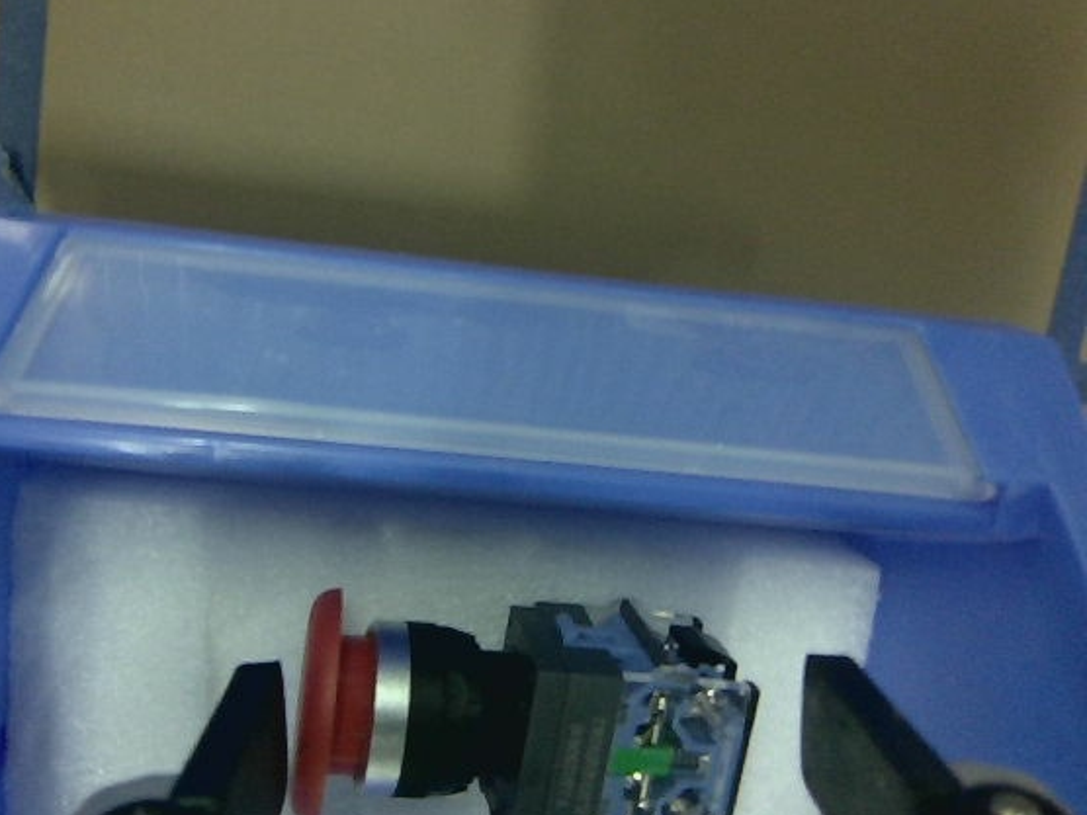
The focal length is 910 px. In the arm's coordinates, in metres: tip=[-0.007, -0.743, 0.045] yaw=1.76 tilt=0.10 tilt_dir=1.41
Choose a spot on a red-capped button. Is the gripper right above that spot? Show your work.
Red-capped button: pixel (501, 729)
Where the gripper would land: (537, 685)
Offset right in the picture ≈ -0.007 m
Offset up in the picture ≈ -0.004 m
Picture right, in the arm's axes = (cos(yaw), sin(yaw)) = (cos(1.76), sin(1.76)) = (-0.188, 0.982)
Picture up, in the arm's axes = (-sin(yaw), cos(yaw)) = (-0.982, -0.188)
Move = offset right × picture right + offset up × picture up = -0.007 × (-0.188, 0.982) + (-0.004) × (-0.982, -0.188) = (0.005, -0.006) m
Goal = tip + move = (-0.007, -0.743) + (0.005, -0.006) = (-0.002, -0.749) m
Distance to move = √(0.005² + (-0.006)²) = 0.008 m
Lined up (within 0.02 m)? 0.008 < 0.02, so yes
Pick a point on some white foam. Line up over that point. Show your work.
White foam: pixel (130, 575)
Where the gripper would land: (537, 685)
Offset right in the picture ≈ -0.075 m
Offset up in the picture ≈ 0.016 m
Picture right, in the arm's axes = (cos(yaw), sin(yaw)) = (cos(1.76), sin(1.76)) = (-0.188, 0.982)
Picture up, in the arm's axes = (-sin(yaw), cos(yaw)) = (-0.982, -0.188)
Move = offset right × picture right + offset up × picture up = -0.075 × (-0.188, 0.982) + 0.016 × (-0.982, -0.188) = (-0.002, -0.077) m
Goal = tip + move = (-0.007, -0.743) + (-0.002, -0.077) = (-0.009, -0.820) m
Distance to move = √((-0.002)² + (-0.077)²) = 0.077 m
Lined up already (within 0.02 m)? 0.077 ≥ 0.02, so no
